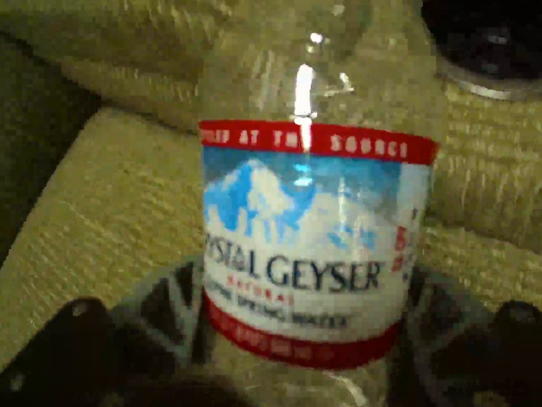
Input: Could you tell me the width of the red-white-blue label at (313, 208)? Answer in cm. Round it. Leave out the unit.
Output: 5
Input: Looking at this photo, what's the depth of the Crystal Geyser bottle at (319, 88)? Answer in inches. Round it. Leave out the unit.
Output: 3
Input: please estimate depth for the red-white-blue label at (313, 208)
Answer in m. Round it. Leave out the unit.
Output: 0.07
